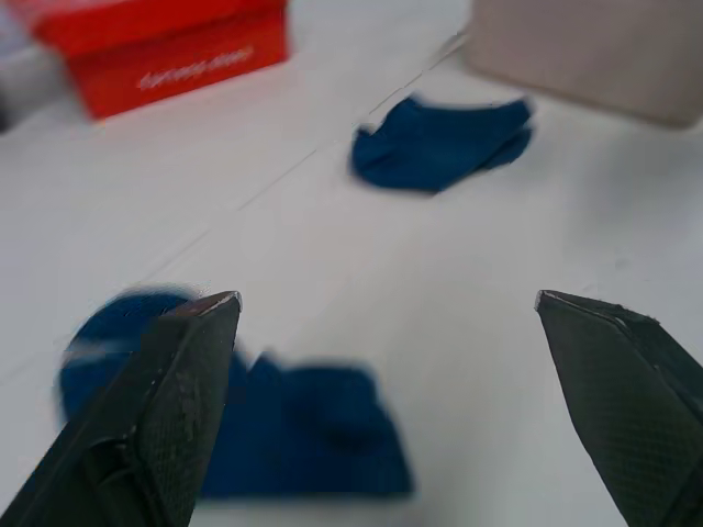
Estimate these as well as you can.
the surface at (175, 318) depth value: 8cm
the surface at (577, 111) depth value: 37cm
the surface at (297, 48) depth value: 46cm
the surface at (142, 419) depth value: 6cm
